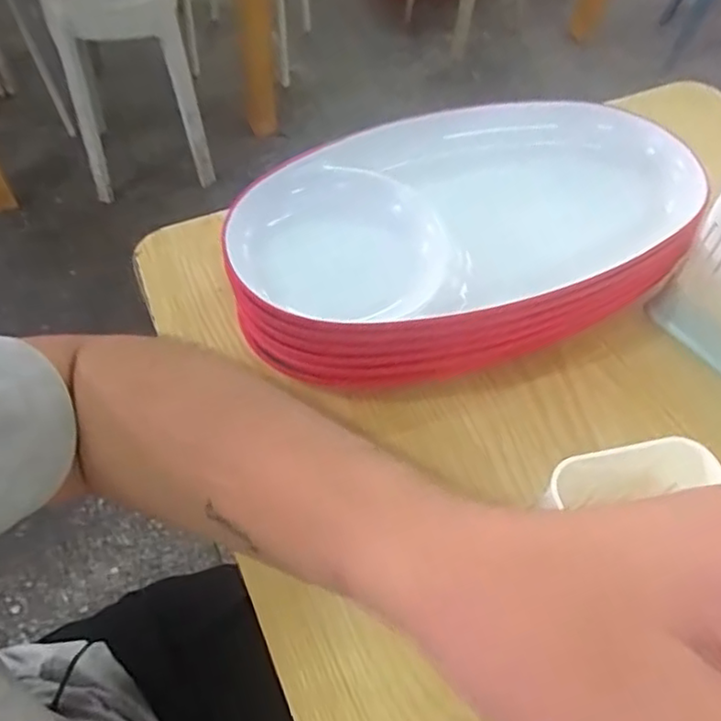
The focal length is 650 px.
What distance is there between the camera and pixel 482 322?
0.387m

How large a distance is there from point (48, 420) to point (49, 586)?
38.04 inches

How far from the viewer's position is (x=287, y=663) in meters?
0.353

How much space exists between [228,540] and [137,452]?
56mm

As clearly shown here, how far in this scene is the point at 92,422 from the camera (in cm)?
29.1

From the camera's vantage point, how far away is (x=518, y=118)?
1.614ft

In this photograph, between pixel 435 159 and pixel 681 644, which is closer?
pixel 681 644

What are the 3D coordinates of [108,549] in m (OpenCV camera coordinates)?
(-0.437, 0.327, 1.118)

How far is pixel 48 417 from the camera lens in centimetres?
28.0

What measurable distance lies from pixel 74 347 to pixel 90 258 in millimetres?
1392

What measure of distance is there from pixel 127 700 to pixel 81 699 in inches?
1.38

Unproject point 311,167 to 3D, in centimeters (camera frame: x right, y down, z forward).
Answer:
(-3.4, -13.0, 44.0)

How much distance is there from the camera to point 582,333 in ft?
1.527

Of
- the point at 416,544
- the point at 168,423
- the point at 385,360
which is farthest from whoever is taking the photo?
the point at 385,360

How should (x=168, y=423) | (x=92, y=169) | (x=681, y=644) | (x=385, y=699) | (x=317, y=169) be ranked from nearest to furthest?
(x=681, y=644) < (x=168, y=423) < (x=385, y=699) < (x=317, y=169) < (x=92, y=169)

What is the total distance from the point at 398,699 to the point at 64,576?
0.939 metres

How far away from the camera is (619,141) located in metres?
0.478

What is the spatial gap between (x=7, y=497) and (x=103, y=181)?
151.7 centimetres

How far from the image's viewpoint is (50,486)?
0.951 feet

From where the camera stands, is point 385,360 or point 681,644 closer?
point 681,644

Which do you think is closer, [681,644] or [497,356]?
[681,644]

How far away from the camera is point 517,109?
19.39 inches

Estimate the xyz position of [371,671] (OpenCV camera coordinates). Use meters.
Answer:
(0.006, 0.164, 0.346)
